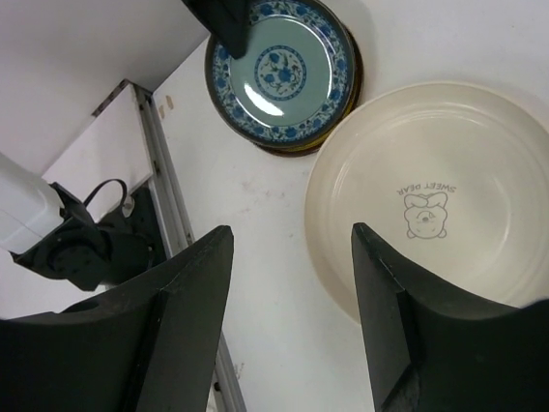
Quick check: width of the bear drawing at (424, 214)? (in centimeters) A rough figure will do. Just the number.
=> 3
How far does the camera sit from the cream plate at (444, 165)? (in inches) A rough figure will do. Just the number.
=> 12
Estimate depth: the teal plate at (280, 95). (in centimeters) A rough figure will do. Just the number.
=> 37
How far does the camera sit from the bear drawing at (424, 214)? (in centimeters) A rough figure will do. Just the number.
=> 30
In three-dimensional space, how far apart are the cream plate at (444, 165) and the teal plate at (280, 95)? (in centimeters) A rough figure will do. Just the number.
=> 17
